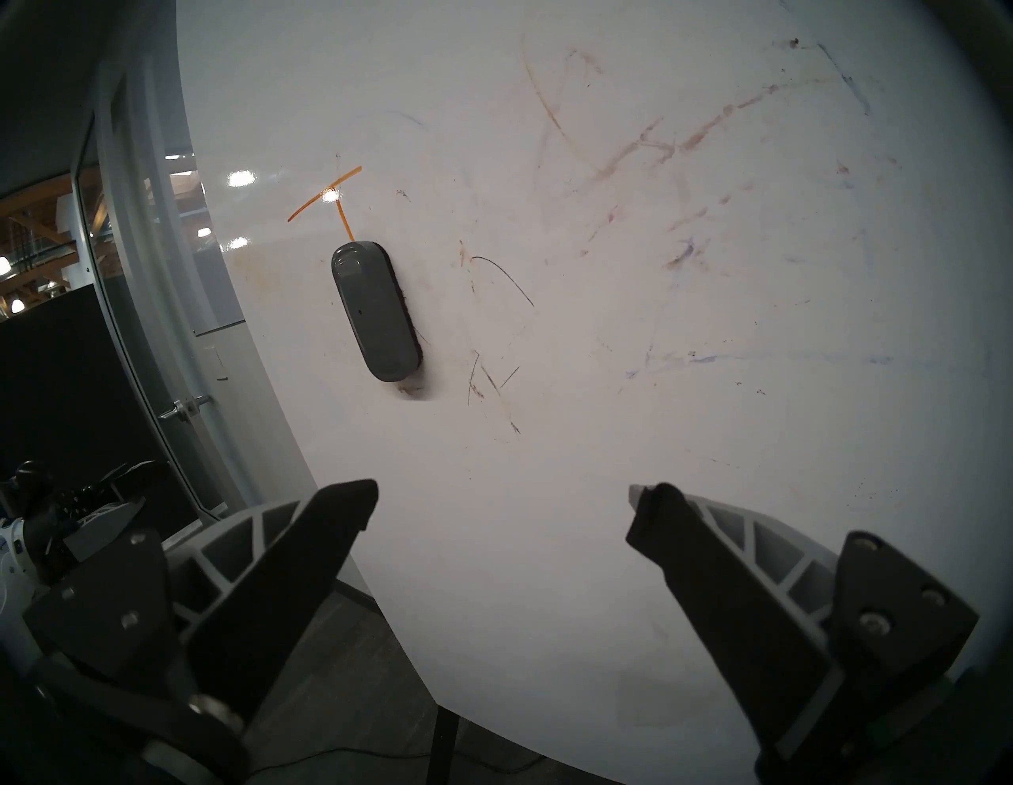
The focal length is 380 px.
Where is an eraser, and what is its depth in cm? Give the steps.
Position in the image: (376, 311)
Opposite edges: (352, 241), (401, 380)
Size in pixels = sqrt((401 - 352)^2 + (380 - 241)^2) = 147 px
Real size ≈ 12.4 cm
Depth = focal length * real size / size in pixels = 380 * 12.4 / 147 = 32.1 cm
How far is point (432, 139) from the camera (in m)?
0.26
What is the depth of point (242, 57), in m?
0.31
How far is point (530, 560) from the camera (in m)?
0.39
